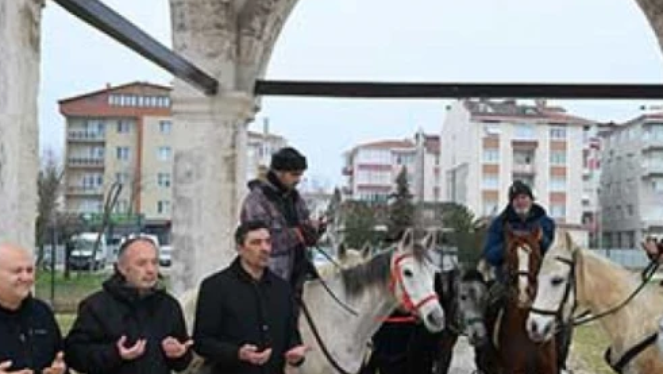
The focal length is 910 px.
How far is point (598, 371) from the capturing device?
13406 mm

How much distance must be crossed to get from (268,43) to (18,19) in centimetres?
429

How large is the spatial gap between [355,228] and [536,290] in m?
18.4

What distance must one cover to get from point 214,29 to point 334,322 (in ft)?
11.8

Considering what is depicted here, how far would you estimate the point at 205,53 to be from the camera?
8442mm

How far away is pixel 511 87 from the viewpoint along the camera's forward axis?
8274 millimetres

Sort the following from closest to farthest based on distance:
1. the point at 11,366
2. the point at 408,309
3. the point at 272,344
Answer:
1. the point at 11,366
2. the point at 272,344
3. the point at 408,309

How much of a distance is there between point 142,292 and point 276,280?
758mm

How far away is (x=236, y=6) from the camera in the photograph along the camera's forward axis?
340 inches

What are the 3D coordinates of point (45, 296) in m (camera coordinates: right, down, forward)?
(-7.52, 2.94, 25.28)

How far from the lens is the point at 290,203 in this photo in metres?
6.17

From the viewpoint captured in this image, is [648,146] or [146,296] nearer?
[146,296]

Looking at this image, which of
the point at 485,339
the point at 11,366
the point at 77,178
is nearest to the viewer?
the point at 11,366

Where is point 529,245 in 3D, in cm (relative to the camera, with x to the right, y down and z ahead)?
(135, 39, 609)

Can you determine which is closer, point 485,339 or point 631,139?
point 485,339

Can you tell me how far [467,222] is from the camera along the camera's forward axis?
78.5 ft

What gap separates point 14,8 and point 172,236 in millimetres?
3946

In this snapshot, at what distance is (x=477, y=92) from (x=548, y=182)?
45239 mm

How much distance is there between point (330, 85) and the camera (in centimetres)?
880

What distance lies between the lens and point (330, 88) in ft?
28.9

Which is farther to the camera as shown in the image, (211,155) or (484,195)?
(484,195)

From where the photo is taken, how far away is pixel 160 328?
4269 millimetres

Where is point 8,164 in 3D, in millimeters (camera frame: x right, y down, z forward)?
(-1501, -101, 4535)
